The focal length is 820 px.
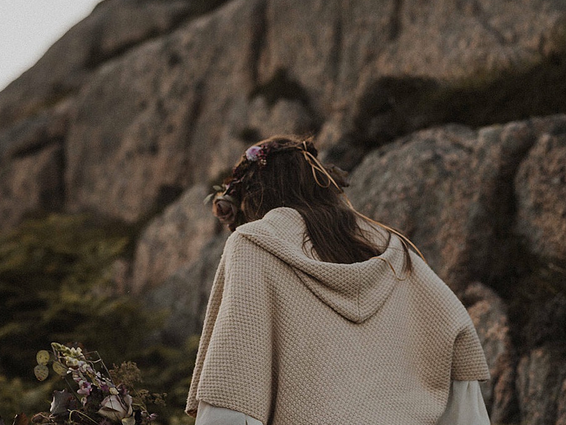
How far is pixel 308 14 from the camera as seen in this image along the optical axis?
1391cm

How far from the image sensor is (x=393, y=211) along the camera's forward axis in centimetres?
729

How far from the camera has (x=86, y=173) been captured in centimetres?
1605

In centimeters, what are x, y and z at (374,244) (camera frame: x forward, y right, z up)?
(366, 41, -14)

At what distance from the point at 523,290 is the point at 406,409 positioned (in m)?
3.22

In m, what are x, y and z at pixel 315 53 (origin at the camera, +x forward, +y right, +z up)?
(13.54, 0.52, 2.58)

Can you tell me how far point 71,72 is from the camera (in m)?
19.2

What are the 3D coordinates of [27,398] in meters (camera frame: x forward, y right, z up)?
(6.34, -1.99, -1.45)

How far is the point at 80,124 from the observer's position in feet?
54.7

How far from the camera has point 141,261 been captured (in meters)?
12.4

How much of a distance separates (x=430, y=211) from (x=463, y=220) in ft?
1.13

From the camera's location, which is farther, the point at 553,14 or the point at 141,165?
the point at 141,165

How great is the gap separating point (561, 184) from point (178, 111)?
965 centimetres

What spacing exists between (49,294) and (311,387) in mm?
6323

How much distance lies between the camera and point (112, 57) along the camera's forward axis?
18.5 meters

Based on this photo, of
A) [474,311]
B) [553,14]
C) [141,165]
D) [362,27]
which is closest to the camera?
[474,311]

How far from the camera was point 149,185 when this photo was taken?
590 inches

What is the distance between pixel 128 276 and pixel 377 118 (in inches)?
221

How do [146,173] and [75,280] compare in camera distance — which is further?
[146,173]

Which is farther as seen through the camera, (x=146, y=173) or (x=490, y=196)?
(x=146, y=173)

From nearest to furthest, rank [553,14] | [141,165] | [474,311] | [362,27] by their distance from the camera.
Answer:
[474,311]
[553,14]
[362,27]
[141,165]

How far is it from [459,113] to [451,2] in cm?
409

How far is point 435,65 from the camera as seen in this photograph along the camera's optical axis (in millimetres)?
11289
